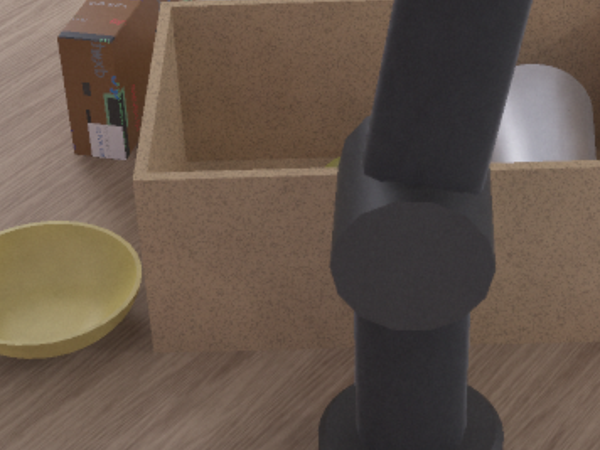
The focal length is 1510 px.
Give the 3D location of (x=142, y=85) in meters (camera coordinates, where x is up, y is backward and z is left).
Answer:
(0.096, -1.040, 0.108)

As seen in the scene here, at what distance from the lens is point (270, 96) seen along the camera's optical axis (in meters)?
0.989

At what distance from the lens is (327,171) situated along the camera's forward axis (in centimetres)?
79.5

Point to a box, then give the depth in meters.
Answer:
[122,42], 0.993 meters

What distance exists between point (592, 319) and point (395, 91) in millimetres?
280

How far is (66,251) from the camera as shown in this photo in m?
0.920

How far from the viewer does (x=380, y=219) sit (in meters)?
0.637

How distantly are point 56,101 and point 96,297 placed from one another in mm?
240

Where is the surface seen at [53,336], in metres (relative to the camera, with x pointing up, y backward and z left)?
(-0.065, -0.874, 0.143)

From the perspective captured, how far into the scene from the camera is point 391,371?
705 millimetres

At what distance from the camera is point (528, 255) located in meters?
0.823

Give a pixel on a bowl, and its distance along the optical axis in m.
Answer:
[41, 289], 0.911 m

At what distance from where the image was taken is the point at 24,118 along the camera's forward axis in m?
1.077

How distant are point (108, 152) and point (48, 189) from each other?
51 millimetres

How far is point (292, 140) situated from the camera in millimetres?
1009
